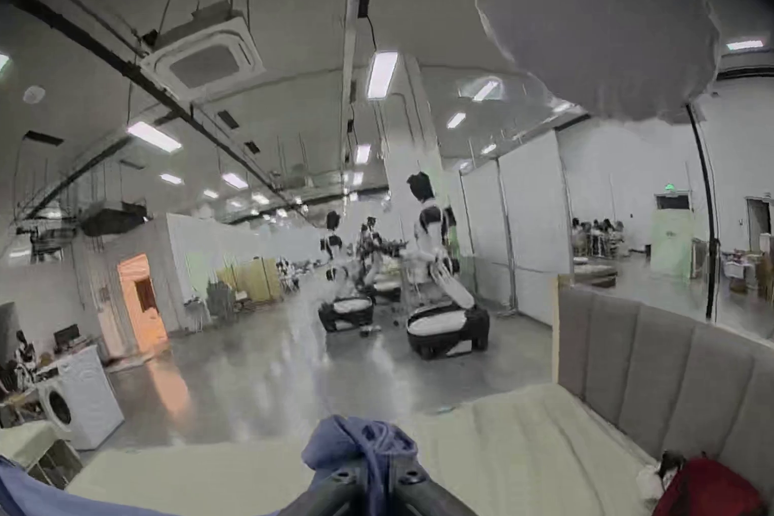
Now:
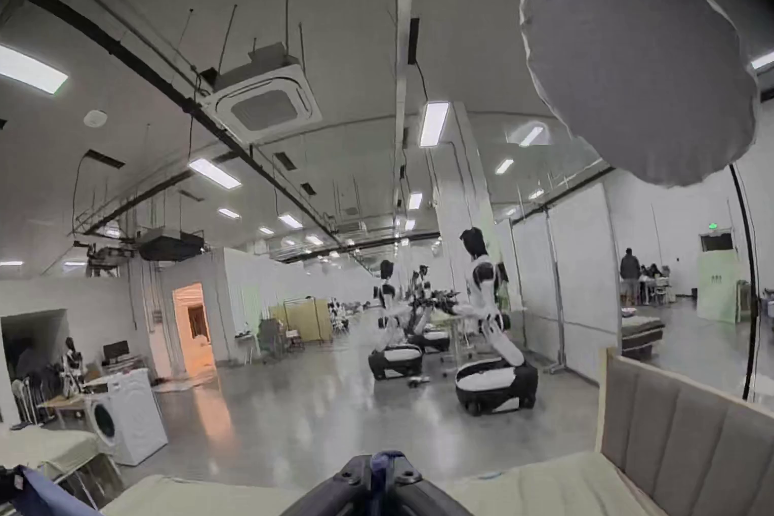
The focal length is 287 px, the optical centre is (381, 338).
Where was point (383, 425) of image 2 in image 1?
[340, 378]
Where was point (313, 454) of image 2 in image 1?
[273, 414]
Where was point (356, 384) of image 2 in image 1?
[309, 340]
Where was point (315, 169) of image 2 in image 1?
[259, 127]
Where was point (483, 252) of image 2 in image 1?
[430, 196]
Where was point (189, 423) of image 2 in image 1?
[145, 398]
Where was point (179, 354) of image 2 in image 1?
[130, 329]
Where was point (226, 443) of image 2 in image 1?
[184, 414]
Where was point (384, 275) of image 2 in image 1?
[331, 226]
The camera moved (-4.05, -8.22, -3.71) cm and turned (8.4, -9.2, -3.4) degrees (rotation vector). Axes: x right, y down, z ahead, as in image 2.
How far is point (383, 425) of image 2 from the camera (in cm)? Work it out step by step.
Match in image 1: (340, 378)
Lens distortion: small
Without the rotation = (340, 378) rotated by (-8.4, 9.2, 3.4) degrees = (382, 420)
Disparity in y = 420 − 425 = -5 px, too small to triangulate
Estimated depth ≈ 247.4 cm
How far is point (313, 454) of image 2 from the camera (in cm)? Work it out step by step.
Match in image 1: (273, 414)
Lens distortion: too large to triangulate
Estimated depth ≈ 212.0 cm
